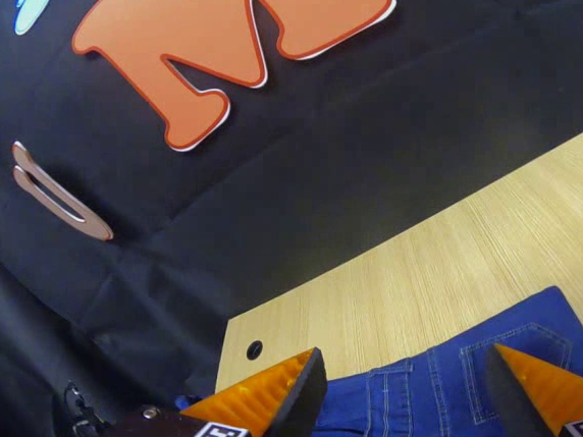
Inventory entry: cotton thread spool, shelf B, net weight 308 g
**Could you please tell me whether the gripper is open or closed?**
It is open.

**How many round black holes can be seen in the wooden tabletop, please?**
There is one round black hole in the tabletop.

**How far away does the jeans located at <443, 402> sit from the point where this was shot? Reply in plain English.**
About 266 mm from the camera.

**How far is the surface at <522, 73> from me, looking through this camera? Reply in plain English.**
It's roughly 326 mm from the lens.

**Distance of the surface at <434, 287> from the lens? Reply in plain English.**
The surface at <434, 287> sits about 438 mm away.

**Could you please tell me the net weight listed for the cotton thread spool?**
308 g

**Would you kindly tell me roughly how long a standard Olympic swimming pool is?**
50 metres

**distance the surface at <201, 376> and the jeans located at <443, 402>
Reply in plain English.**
I'd say 844 mm.

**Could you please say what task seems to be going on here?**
The gripper seems to be handling a pair of blue jeans on a table, perhaps to fold them.

